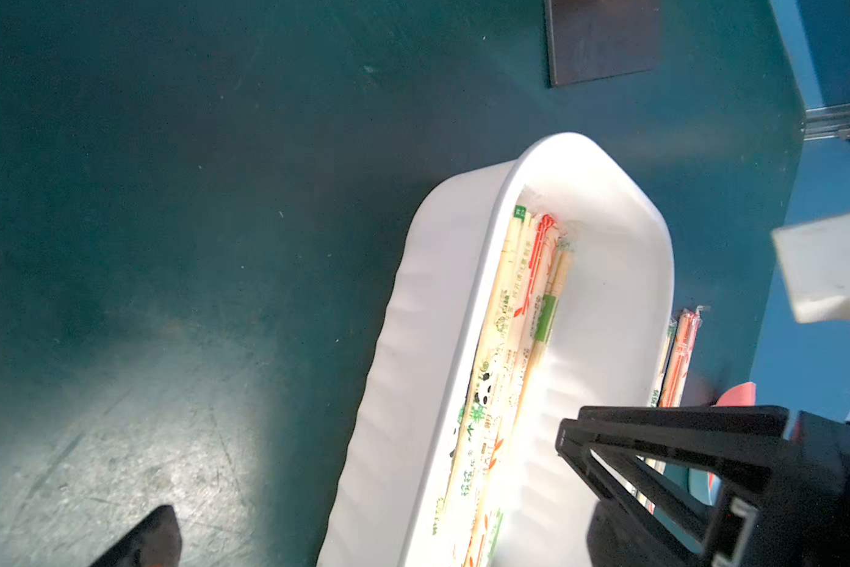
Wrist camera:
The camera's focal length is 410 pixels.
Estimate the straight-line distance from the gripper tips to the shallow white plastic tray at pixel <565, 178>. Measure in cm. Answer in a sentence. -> The shallow white plastic tray at pixel <565, 178> is located 14.9 centimeters from the end effector's fingertips.
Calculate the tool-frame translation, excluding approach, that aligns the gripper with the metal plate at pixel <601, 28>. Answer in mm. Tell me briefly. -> Move 138 millimeters right and 95 millimeters up.
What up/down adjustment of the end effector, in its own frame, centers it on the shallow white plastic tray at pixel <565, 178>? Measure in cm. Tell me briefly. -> Go 3.6 centimeters up.
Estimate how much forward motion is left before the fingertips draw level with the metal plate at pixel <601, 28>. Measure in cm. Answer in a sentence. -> The fingertips would draw even with the metal plate at pixel <601, 28> after a forward move of 23.4 centimeters.
